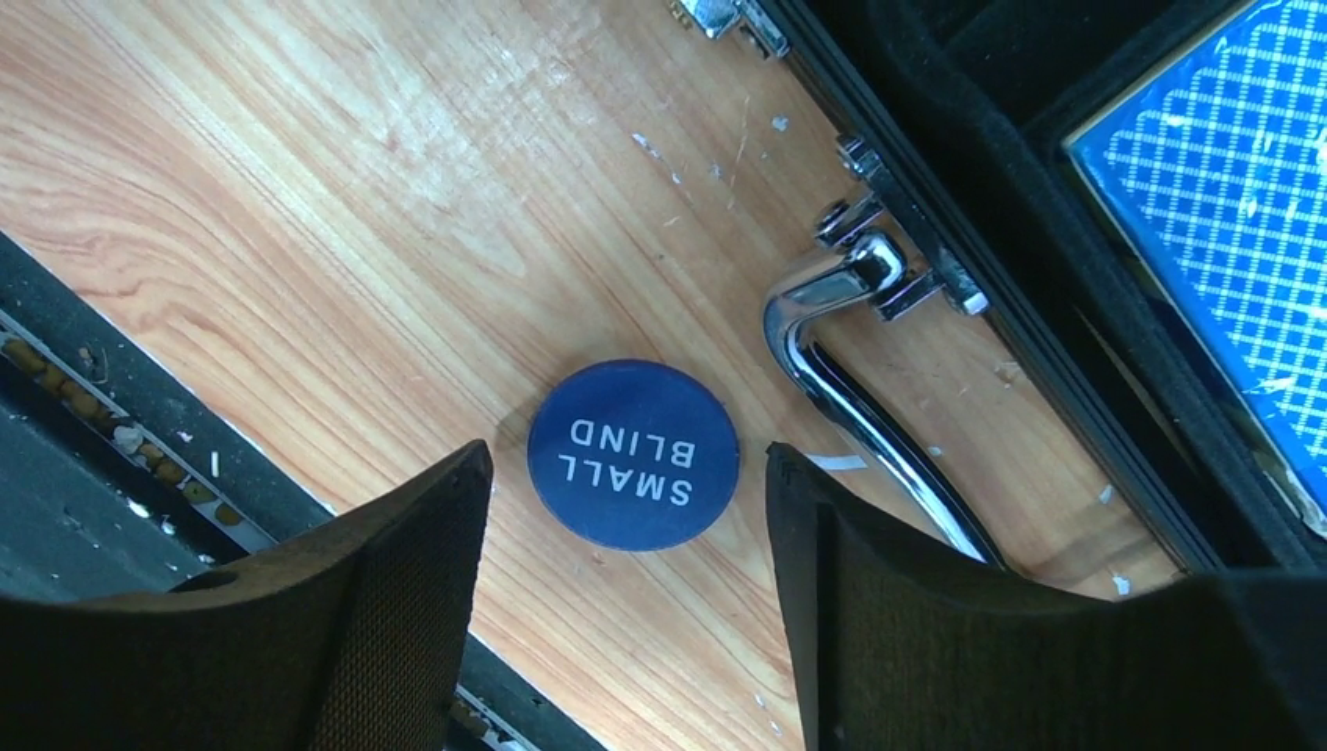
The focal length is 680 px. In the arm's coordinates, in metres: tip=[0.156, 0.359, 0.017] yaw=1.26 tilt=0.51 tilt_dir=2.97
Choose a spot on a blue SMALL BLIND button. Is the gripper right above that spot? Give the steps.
Blue SMALL BLIND button: at (632, 437)
Where the gripper would land: (630, 460)
Gap right in the image: about 0.001 m
Gap up in the image: about 0.006 m
Image right, in the arm's axes = (cos(yaw), sin(yaw)) = (cos(1.26), sin(1.26)) = (0.306, 0.952)
Image up, in the arm's axes = (-sin(yaw), cos(yaw)) = (-0.952, 0.306)
Move = gap right * image right + gap up * image up = 0.001 * (0.306, 0.952) + 0.006 * (-0.952, 0.306) = (-0.005, 0.003) m
Target = tip + move = (0.156, 0.359) + (-0.005, 0.003) = (0.151, 0.362) m
Length of the move = sqrt((-0.005)^2 + 0.003^2) = 0.006 m
Lined up (within 0.02 m)? 0.006 < 0.02, so yes
